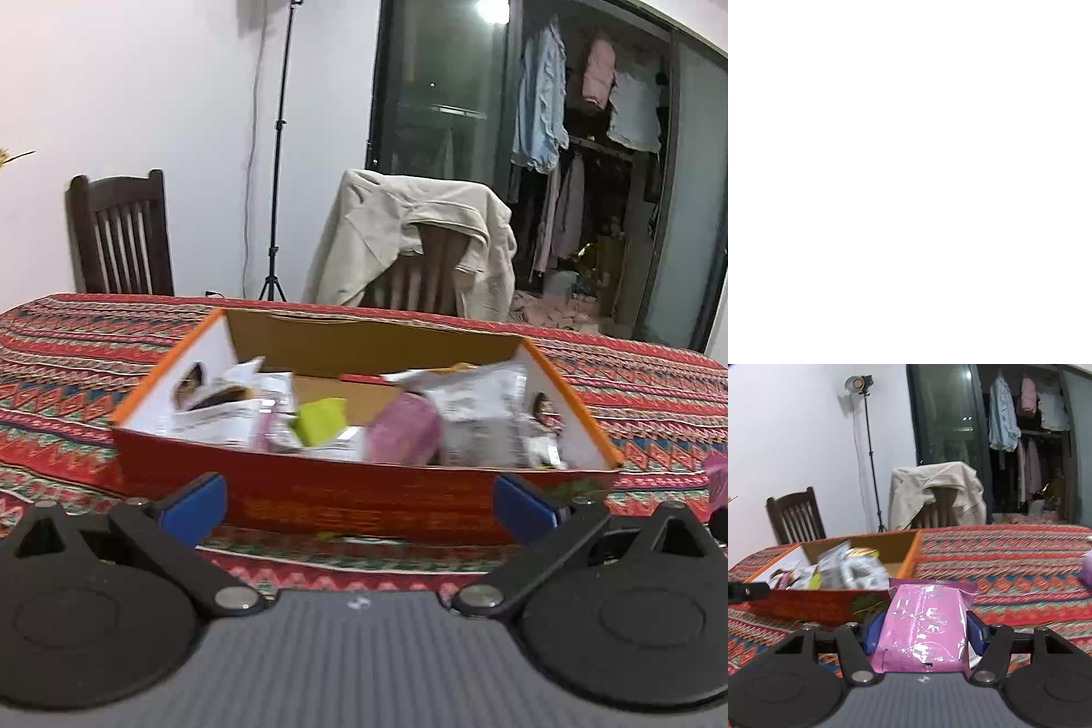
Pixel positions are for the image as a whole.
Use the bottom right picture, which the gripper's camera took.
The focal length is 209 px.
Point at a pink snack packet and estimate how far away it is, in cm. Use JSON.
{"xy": [924, 624], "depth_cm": 11.5}
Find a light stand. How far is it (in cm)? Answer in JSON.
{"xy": [872, 456], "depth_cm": 162.6}
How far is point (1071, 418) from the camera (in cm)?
135.7
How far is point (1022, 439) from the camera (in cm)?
242.9
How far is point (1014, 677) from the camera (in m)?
0.052
